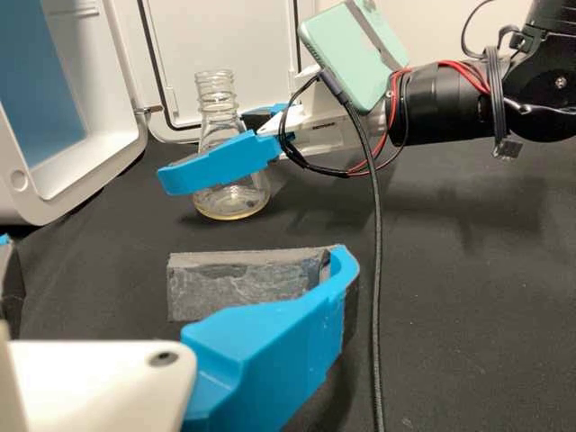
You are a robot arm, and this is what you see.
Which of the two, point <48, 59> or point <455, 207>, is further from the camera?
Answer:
point <48, 59>
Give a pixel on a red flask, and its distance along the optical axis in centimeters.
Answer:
I can't find the red flask in this picture.
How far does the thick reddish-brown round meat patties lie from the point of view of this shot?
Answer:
The camera can't see the thick reddish-brown round meat patties from here.
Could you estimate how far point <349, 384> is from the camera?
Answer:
approx. 22 cm
